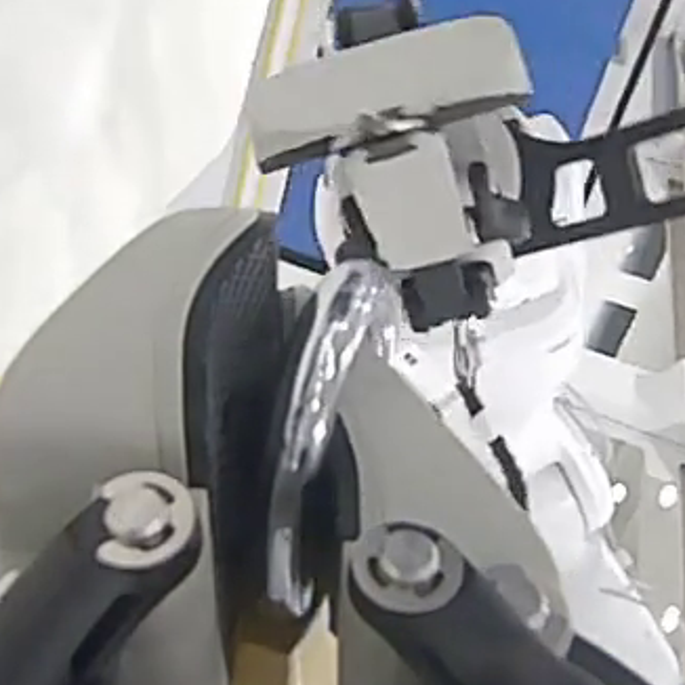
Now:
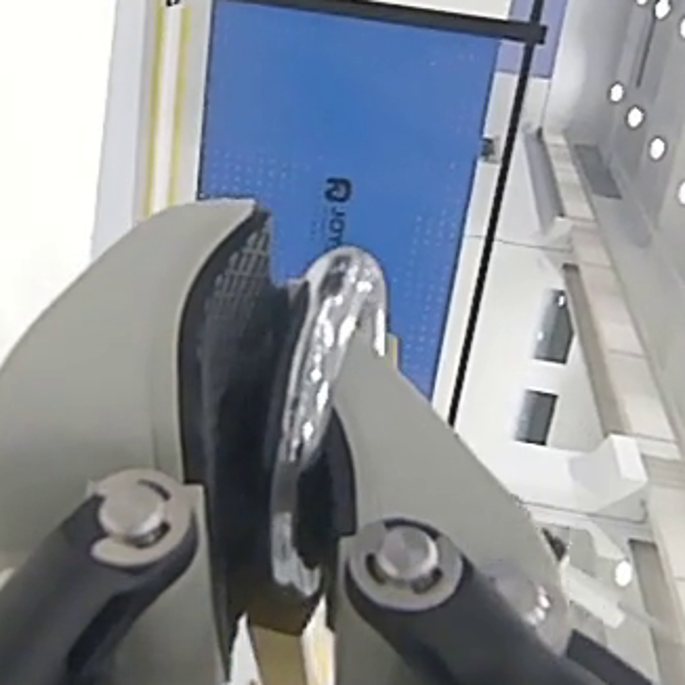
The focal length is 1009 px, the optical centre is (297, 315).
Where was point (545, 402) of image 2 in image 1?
[622, 315]
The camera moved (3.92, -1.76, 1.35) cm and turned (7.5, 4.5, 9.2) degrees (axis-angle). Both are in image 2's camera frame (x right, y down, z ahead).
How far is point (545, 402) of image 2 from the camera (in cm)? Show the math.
Match in image 1: (622, 315)
Lens distortion: small
With the camera's turn undone = (622, 315) rotated by (-7.5, -4.5, -9.2) degrees = (545, 401)
Parallax in y = 401 − 402 = -1 px, too small to triangulate
Depth ≈ 1060.2 cm
